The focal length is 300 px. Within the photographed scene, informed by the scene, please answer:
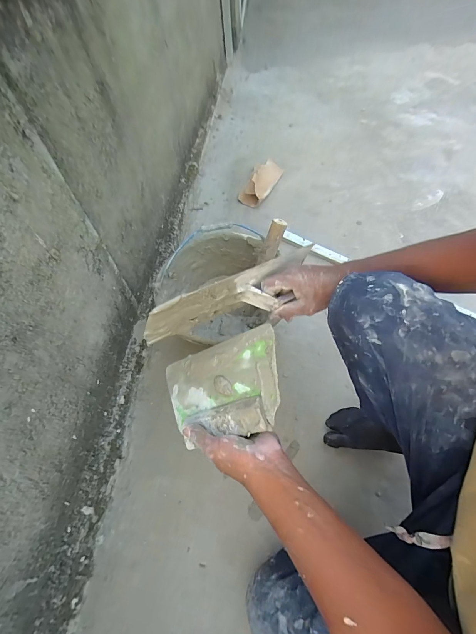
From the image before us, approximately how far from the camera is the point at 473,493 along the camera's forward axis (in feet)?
0.925

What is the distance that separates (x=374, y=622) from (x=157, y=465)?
50.1 centimetres

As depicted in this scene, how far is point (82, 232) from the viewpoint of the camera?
0.539m

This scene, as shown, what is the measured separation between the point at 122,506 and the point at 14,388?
1.184 feet

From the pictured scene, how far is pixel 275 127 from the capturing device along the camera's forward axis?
1281mm

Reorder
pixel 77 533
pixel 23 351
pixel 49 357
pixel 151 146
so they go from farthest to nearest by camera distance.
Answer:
pixel 151 146
pixel 77 533
pixel 49 357
pixel 23 351

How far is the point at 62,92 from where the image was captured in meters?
0.471

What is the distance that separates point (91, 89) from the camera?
541 mm

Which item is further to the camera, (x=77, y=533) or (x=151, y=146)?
(x=151, y=146)

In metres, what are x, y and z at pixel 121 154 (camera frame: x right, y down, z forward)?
(-0.258, -0.362, 0.656)

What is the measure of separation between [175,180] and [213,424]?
0.877 m

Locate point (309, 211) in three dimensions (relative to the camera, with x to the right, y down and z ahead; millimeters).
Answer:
(242, -360, 1004)

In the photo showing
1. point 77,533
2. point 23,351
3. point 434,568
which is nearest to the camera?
point 434,568

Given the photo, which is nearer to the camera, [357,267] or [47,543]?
[357,267]

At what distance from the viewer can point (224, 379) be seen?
0.419 metres

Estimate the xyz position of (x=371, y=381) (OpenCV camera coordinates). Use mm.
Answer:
(156, 76, 344)

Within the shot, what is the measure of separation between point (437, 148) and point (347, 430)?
1135mm

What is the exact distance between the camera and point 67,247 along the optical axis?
0.502 meters

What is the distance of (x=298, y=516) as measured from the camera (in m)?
0.306

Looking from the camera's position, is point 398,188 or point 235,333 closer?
point 235,333

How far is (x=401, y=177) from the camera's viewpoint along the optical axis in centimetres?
105.9

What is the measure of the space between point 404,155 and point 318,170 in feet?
1.102

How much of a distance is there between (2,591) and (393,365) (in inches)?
24.14
